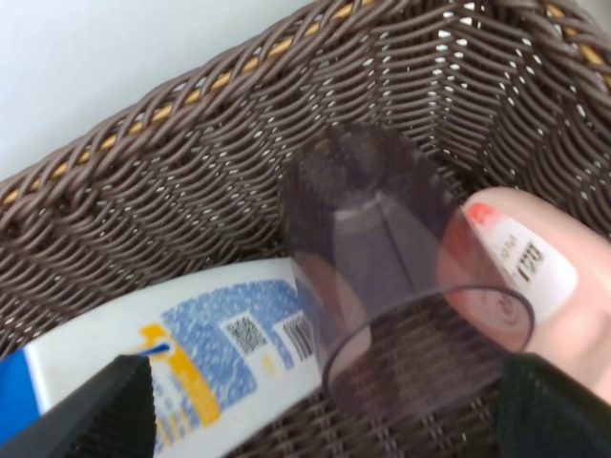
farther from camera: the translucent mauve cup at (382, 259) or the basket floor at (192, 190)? The basket floor lies farther out.
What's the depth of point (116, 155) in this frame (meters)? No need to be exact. Depth: 0.20 m.
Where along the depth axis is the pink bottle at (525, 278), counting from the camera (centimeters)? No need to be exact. 20 cm.
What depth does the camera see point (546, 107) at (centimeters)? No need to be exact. Somewhere near 20 cm.
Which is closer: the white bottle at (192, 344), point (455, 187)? The white bottle at (192, 344) is closer.
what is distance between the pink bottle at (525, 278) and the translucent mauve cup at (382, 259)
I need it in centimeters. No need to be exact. About 6 cm, straight-line.
